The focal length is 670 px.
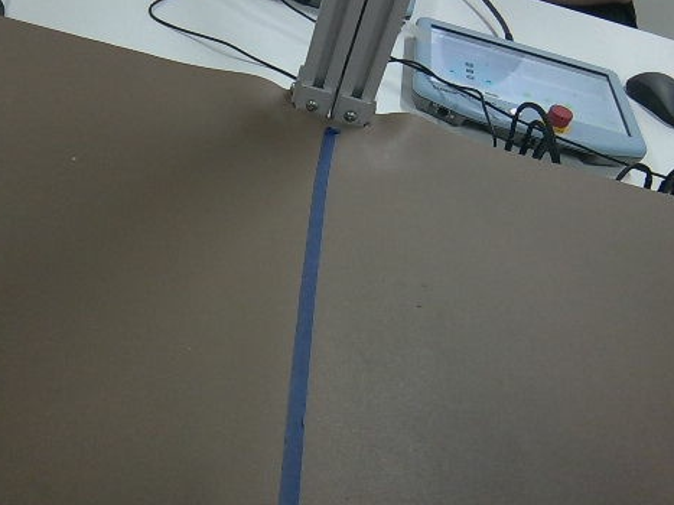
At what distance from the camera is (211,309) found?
0.39 meters

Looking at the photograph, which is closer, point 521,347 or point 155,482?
point 155,482

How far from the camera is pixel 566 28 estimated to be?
114.7cm

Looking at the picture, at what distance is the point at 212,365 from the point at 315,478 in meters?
0.08

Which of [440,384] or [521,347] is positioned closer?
[440,384]

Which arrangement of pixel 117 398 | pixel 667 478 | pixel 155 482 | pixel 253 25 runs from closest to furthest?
pixel 155 482
pixel 117 398
pixel 667 478
pixel 253 25

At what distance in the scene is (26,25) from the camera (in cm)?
54.3

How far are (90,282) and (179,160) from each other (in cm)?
13.0

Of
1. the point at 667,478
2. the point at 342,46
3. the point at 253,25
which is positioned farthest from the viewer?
the point at 253,25

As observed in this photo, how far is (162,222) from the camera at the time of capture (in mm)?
429

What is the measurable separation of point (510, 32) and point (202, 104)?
2.229 ft

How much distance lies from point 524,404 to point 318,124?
275 millimetres

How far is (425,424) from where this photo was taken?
37.6cm

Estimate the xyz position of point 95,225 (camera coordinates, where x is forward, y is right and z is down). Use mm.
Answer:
(412, -150, -17)

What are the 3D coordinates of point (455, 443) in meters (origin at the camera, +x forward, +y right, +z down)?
(0.373, 0.066, 0.106)

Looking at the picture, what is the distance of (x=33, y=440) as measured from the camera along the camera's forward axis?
307 mm

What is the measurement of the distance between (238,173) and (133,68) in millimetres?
144

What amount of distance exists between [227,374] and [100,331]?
73 millimetres

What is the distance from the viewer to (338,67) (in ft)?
1.73

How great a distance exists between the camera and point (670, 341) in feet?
1.59

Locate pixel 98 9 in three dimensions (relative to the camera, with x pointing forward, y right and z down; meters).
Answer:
(0.804, -0.288, -0.294)

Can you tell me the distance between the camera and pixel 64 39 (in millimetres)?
543
